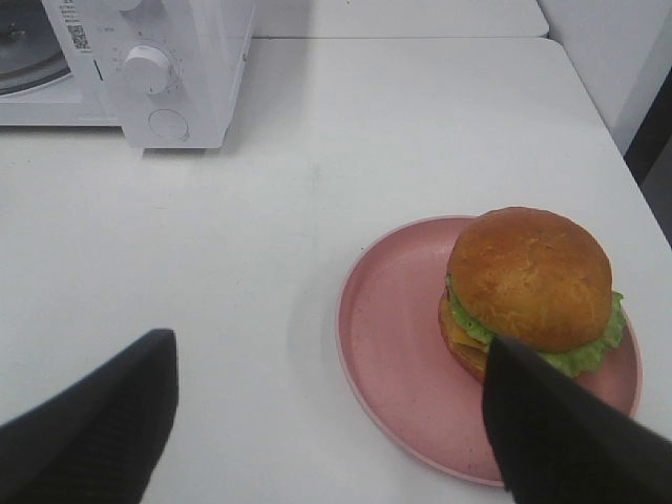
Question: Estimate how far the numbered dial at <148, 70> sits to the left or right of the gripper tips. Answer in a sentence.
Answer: To line the gripper up with the numbered dial at <148, 70>, it needs to move 5.7 inches to the left.

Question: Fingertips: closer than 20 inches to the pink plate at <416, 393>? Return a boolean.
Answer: true

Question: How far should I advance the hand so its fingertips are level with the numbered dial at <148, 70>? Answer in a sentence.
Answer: The gripper's remaining advance to be level with the numbered dial at <148, 70> is 13.9 inches.

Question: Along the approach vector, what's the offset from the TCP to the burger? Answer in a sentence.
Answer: The approach depth from the fingertips to the burger is about 7.0 inches.

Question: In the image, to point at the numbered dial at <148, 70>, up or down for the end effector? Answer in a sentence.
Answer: In this camera frame, the fingers aim at the numbered dial at <148, 70> once they move up.

